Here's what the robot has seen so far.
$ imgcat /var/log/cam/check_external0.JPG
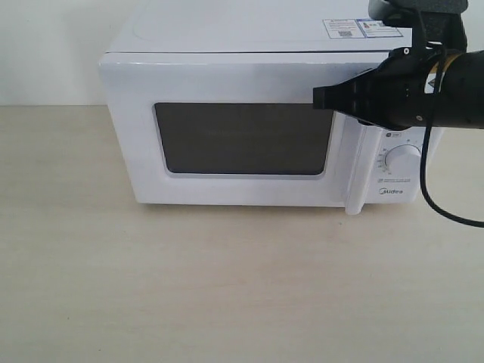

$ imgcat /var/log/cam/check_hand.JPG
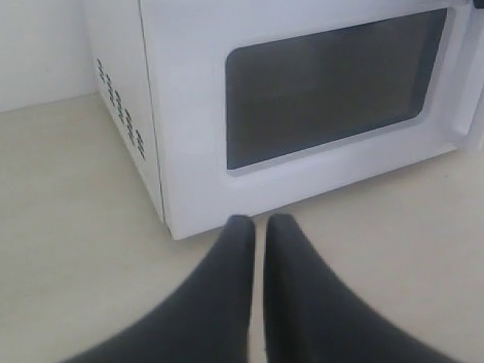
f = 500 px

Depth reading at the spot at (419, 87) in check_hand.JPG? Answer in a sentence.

Its depth is about 18.4 inches.

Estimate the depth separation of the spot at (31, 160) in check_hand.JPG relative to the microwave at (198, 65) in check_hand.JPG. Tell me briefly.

8.6 inches.

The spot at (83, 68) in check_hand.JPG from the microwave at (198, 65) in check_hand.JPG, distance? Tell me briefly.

Looks like 12.9 inches.

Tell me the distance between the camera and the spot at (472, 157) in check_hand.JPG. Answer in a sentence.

The spot at (472, 157) in check_hand.JPG sits about 22.2 inches away.

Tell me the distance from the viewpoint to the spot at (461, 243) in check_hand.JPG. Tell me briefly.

Approximately 18.3 inches.

